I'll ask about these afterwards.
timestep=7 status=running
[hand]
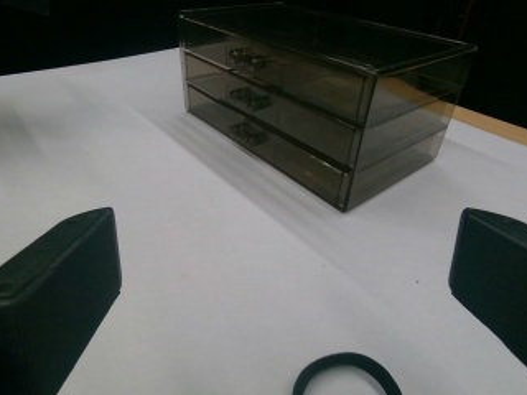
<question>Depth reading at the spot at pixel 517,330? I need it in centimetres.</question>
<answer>~7 cm.</answer>
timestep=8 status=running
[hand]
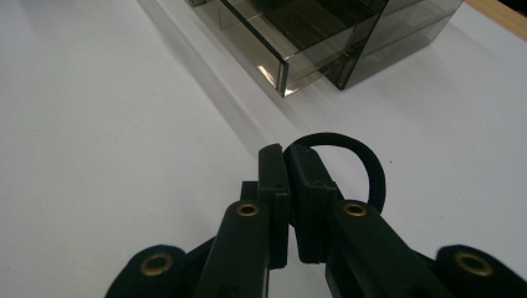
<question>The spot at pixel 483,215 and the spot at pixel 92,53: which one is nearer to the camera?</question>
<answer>The spot at pixel 483,215.</answer>
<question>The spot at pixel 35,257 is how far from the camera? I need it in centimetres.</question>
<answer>~14 cm.</answer>
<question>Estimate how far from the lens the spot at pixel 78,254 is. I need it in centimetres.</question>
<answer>~15 cm.</answer>
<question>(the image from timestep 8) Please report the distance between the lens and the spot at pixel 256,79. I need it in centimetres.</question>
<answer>~23 cm.</answer>
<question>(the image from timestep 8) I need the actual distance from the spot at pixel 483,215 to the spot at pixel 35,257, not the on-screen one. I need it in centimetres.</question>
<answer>~28 cm.</answer>
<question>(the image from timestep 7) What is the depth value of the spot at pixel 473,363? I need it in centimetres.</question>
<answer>~18 cm.</answer>
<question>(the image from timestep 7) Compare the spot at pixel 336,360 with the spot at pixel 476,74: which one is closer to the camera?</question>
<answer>The spot at pixel 336,360.</answer>
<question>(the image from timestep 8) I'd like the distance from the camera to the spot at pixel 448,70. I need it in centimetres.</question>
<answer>~26 cm.</answer>
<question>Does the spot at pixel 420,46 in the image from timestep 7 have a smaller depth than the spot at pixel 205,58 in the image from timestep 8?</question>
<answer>No.</answer>
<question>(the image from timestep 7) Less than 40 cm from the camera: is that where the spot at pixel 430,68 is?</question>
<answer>Yes.</answer>
